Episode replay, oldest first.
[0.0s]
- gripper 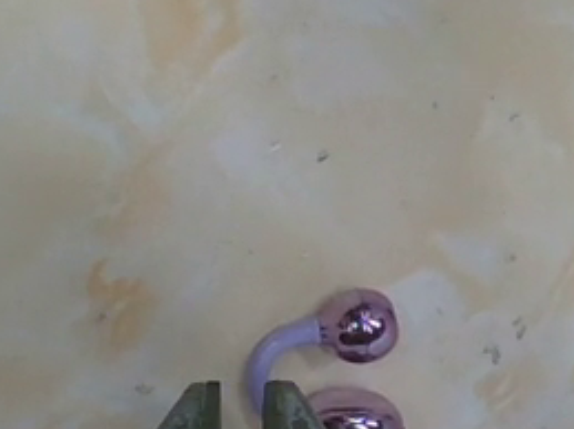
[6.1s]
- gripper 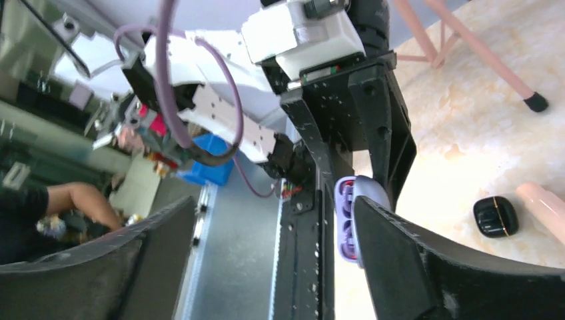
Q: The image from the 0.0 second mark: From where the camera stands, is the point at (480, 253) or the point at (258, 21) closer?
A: The point at (258, 21) is closer.
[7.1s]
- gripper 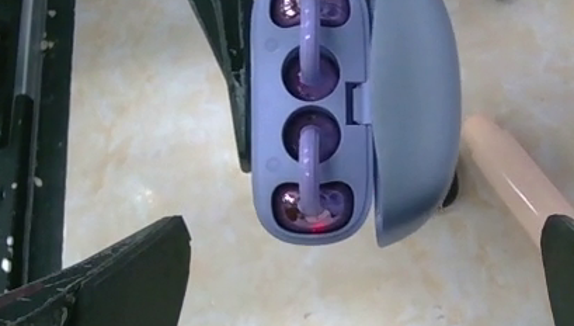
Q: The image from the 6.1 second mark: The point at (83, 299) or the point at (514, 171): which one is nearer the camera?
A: I'd say the point at (83, 299).
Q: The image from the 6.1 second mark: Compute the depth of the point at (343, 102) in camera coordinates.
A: 21.5 cm, roughly.
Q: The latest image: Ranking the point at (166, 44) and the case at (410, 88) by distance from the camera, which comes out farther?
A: The point at (166, 44), I'd say.
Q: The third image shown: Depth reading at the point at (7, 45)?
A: Somewhere near 55.4 cm.
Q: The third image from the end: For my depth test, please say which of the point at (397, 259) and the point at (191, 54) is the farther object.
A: That's the point at (397, 259).
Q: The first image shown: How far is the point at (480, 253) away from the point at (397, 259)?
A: Just about 1.7 cm.
